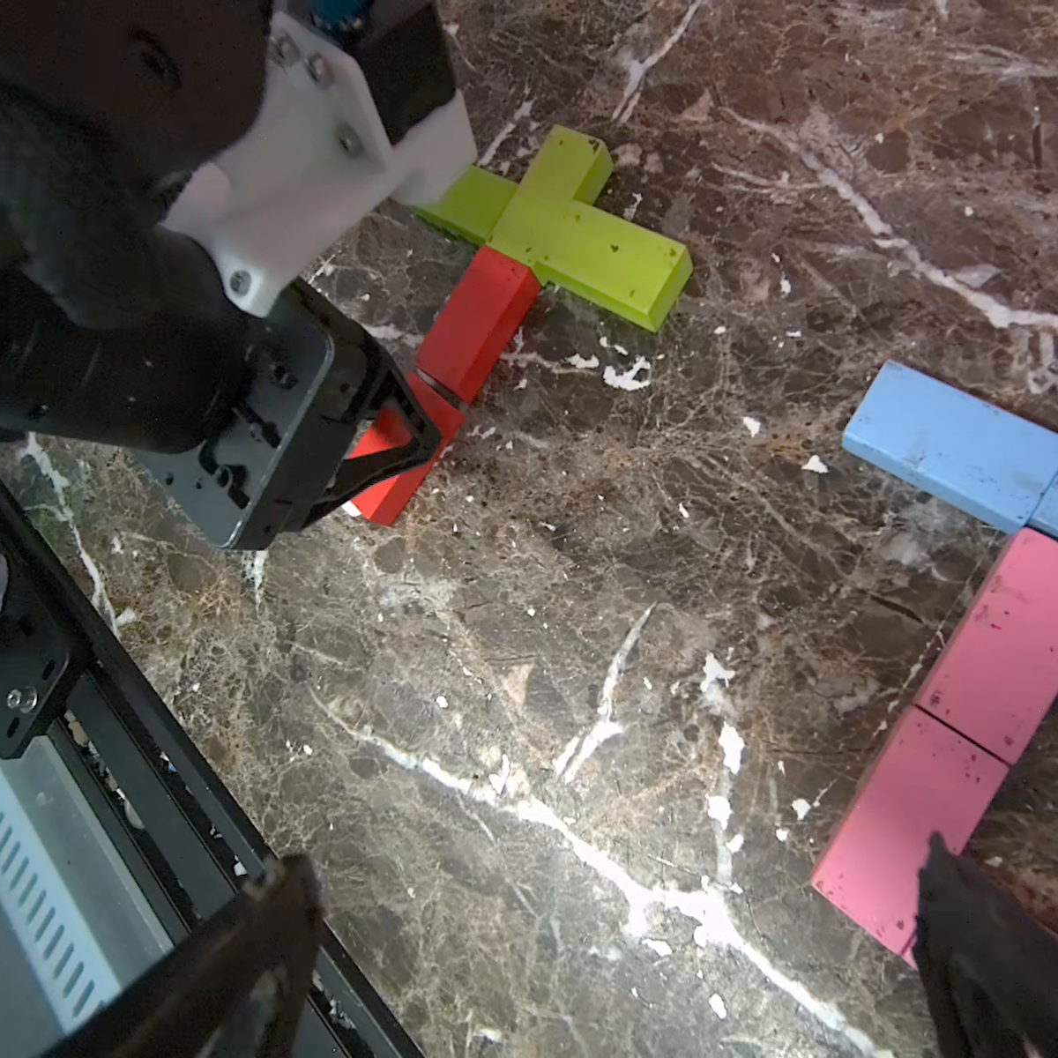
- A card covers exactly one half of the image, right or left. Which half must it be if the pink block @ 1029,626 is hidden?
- Right.
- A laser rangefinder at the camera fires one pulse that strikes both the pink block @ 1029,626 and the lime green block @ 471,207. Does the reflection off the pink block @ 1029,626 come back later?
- No.
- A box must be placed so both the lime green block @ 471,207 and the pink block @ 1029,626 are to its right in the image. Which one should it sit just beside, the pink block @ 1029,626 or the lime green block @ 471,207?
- The lime green block.
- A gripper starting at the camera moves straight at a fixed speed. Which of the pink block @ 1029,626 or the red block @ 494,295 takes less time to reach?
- The pink block.
